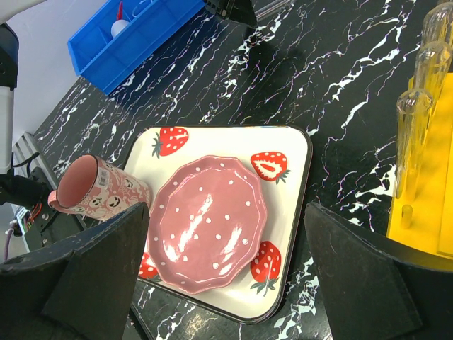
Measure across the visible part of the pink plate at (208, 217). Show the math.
Actual size ≈ 19.2 cm
Edge pixels: (188, 293), (223, 157)
Apparent size = √((223 - 188)² + (293 - 157)²) = 140 px
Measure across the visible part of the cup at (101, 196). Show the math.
Actual size ≈ 8.0 cm
Edge pixels: (91, 217), (117, 168)
Apparent size = √((117 - 91)² + (217 - 168)²) = 55 px
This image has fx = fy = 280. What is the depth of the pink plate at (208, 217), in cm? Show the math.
Depth = focal length · actual size / apparent size = 280 · 19.2 / 140 = 38.4 cm
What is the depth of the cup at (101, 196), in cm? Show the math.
Depth = focal length · actual size / apparent size = 280 · 8.0 / 55 = 40.7 cm
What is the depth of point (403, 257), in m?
0.074
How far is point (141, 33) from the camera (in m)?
0.626
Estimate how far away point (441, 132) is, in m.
0.299
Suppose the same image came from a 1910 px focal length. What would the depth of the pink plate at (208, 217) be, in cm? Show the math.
Depth = focal length · actual size / apparent size = 1910 · 19.2 / 140 = 261.9 cm
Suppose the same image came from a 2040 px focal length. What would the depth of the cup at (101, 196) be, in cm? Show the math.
Depth = focal length · actual size / apparent size = 2040 · 8.0 / 55 = 296.7 cm
